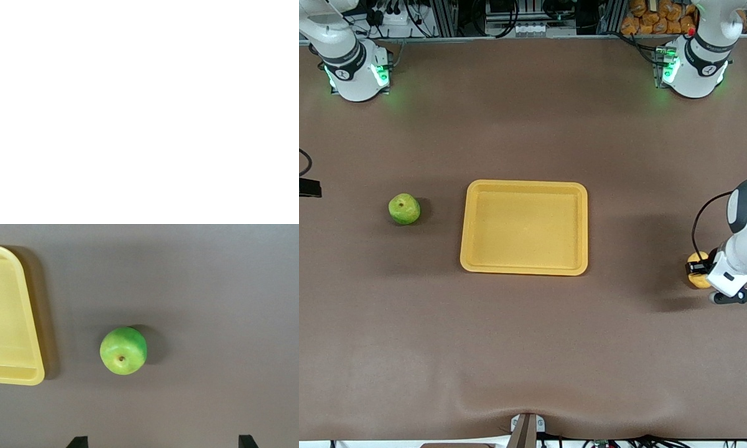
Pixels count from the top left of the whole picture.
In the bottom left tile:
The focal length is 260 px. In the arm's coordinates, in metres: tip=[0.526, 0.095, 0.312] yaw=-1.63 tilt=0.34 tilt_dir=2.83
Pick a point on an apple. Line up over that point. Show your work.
Apple: at (123, 350)
Spot straight below the gripper: (188, 304)
Gap right in the image ≈ -0.103 m
Gap up in the image ≈ -0.060 m
Image right, in the arm's axes = (cos(yaw), sin(yaw)) = (cos(-1.63), sin(-1.63)) = (-0.059, -0.998)
Image up, in the arm's axes = (-sin(yaw), cos(yaw)) = (0.998, -0.059)
Move = gap right × image right + gap up × image up = -0.103 × (-0.059, -0.998) + (-0.060) × (0.998, -0.059) = (-0.054, 0.106) m
New position = tip + move = (0.526, 0.095) + (-0.054, 0.106) = (0.472, 0.201) m
Length of the move = √((-0.054)² + 0.106²) = 0.119 m
Lined up before moving (within 0.02 m)? 0.119 ≥ 0.02, so no
